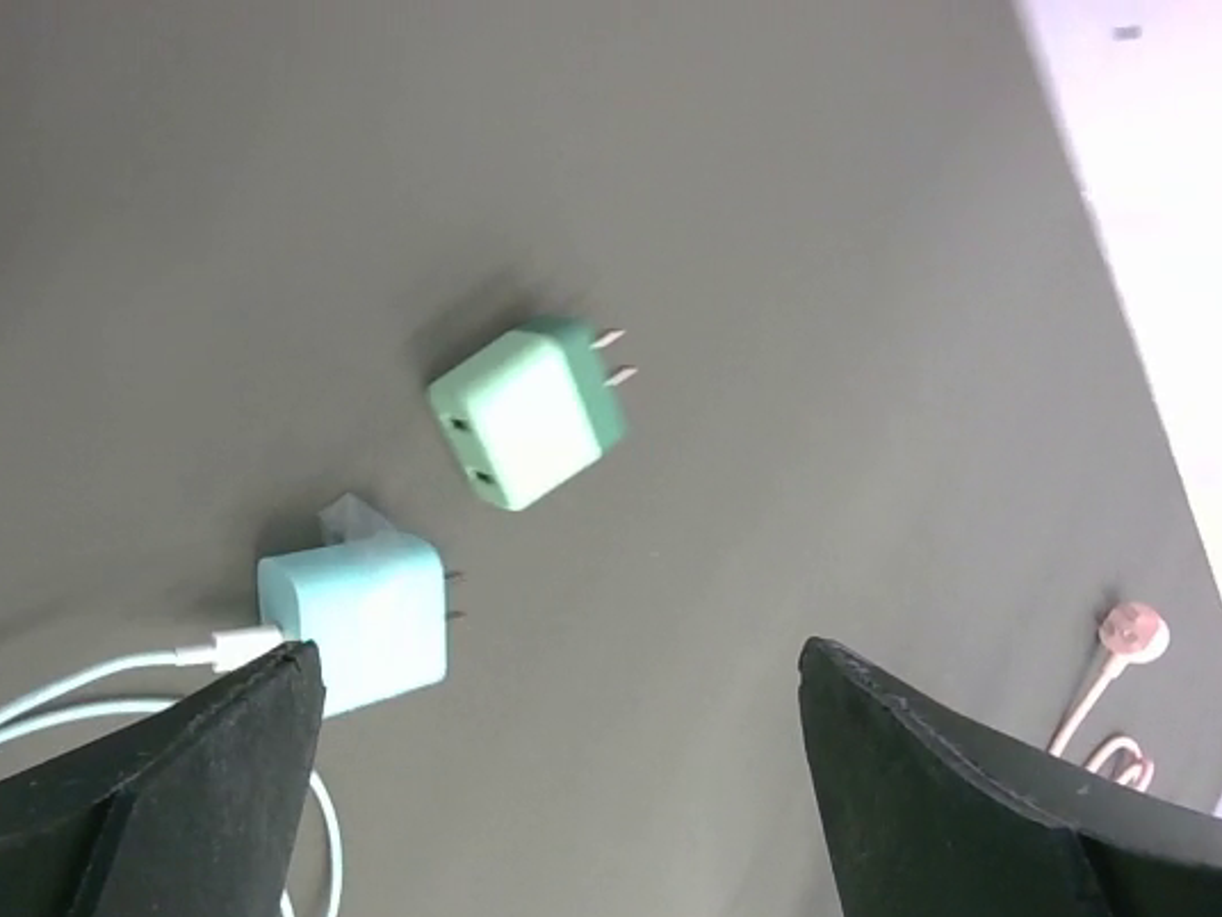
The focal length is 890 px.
Given a 7.8 cm finger opening, is the teal plug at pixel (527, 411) narrow enough? Answer yes or no. -> yes
To be placed on the teal adapter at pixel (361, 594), does the teal plug have to go down or up in the frame? -> down
